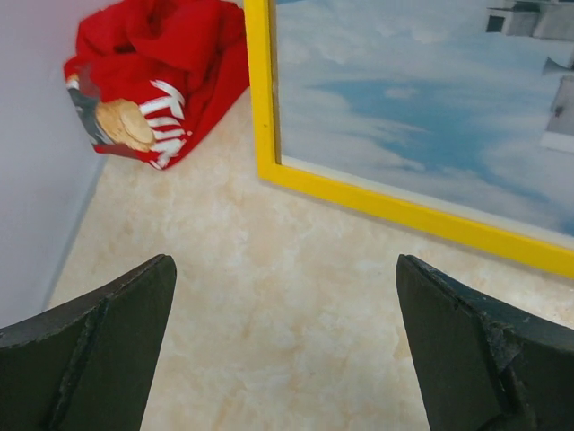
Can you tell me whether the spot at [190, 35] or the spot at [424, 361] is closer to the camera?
spot at [424, 361]

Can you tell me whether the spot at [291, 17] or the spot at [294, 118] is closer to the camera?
spot at [291, 17]

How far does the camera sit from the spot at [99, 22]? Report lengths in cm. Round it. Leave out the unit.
45

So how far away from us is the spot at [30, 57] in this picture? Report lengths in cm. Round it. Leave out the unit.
44

